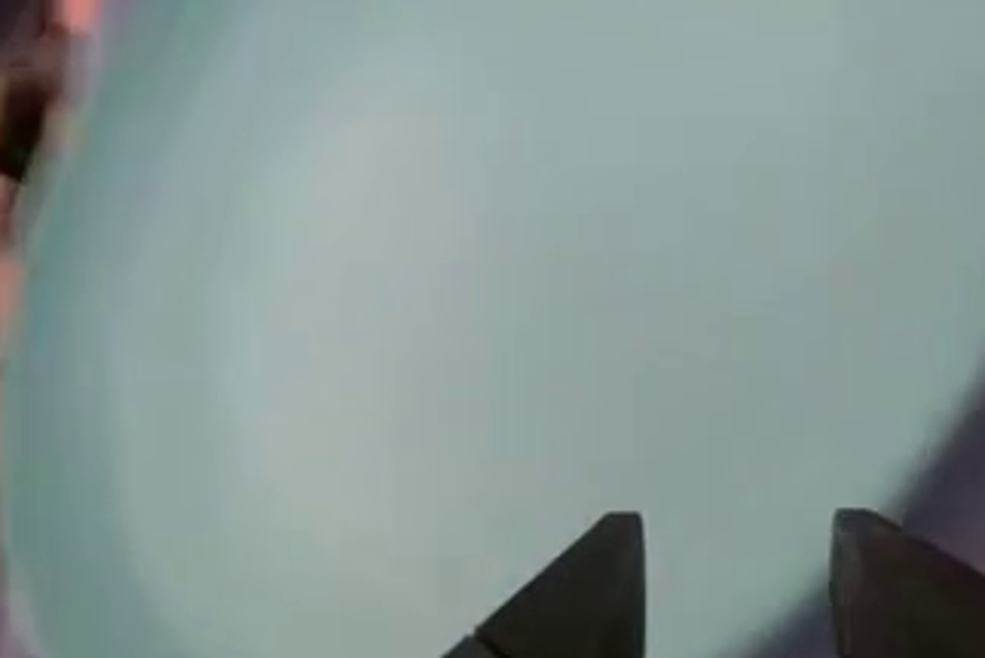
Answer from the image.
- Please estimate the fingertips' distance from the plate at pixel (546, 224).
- Approximately 10.7 cm
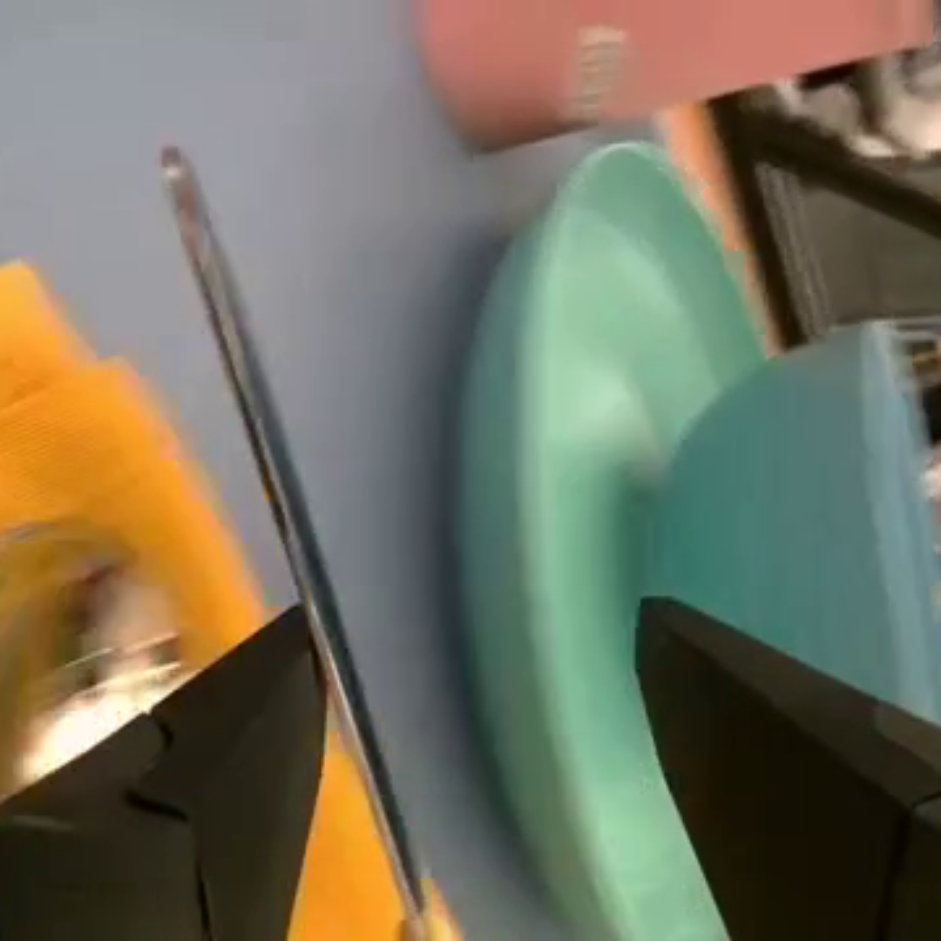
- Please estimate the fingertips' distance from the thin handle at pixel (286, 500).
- Approximately 6.1 cm
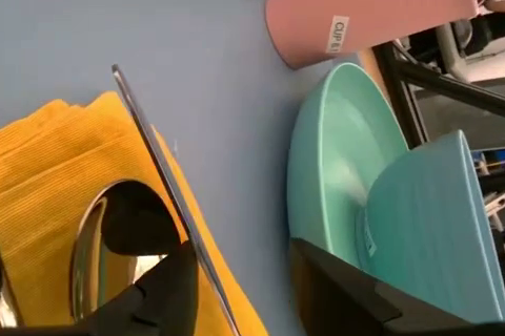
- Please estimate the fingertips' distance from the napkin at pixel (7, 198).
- Approximately 7.1 cm
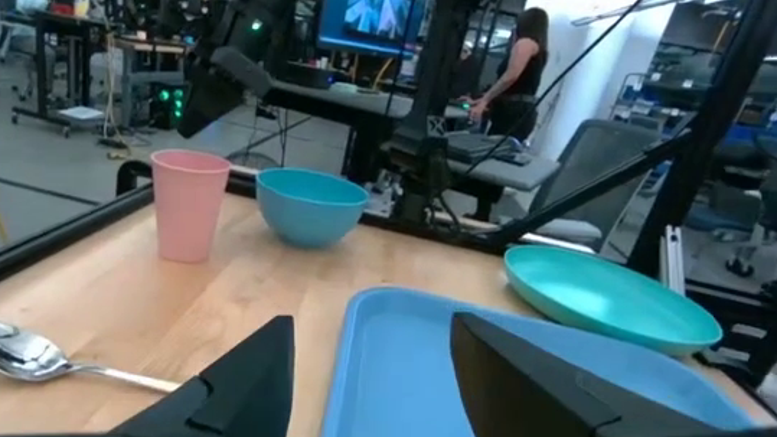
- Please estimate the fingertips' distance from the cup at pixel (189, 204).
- Approximately 40.8 cm
